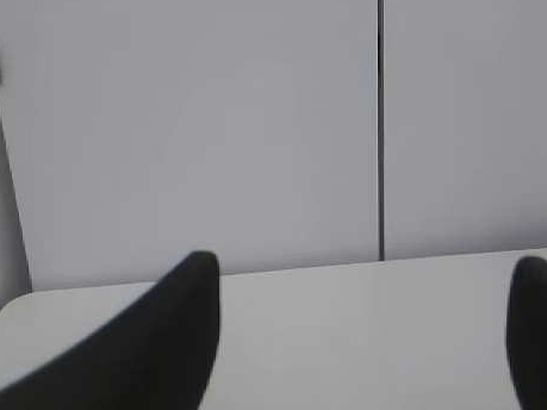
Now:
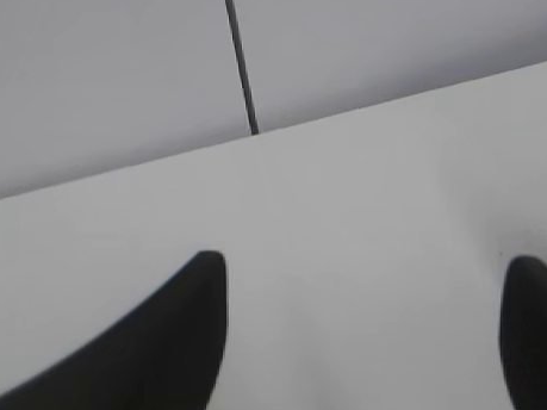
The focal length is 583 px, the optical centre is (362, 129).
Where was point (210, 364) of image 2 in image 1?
on the gripper
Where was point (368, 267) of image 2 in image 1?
hidden
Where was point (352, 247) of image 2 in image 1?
hidden
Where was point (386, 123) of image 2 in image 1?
out of view
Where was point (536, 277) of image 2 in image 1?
on the gripper
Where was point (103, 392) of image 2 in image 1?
on the gripper
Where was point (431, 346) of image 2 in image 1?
out of view
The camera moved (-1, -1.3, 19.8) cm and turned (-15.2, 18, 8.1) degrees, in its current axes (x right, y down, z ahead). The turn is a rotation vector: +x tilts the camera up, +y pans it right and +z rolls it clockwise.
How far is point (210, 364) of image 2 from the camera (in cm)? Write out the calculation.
Same point in image 1: it moves with the camera, so can't triangulate
Depth ≈ 10.7 cm
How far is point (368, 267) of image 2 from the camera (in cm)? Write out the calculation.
Same point in image 1: hidden, so can't triangulate
Depth ≈ 40.3 cm
